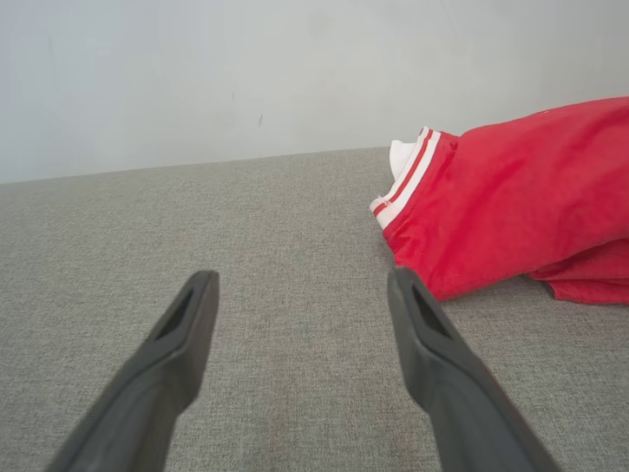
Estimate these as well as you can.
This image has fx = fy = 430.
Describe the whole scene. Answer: A red piece of fabric with white striped trim lies crumpled on a grey woven-looking surface, running off the right side of the view. A plain pale wall or panel is behind it. Two dark gripper fingers reach in from the bottom, with nothing between them.
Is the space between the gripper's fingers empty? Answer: Yes, it's empty.
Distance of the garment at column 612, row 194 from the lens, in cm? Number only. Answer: 19.1
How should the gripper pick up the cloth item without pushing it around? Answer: Pinch a raised fold gently.
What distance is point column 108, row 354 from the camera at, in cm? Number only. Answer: 21.7
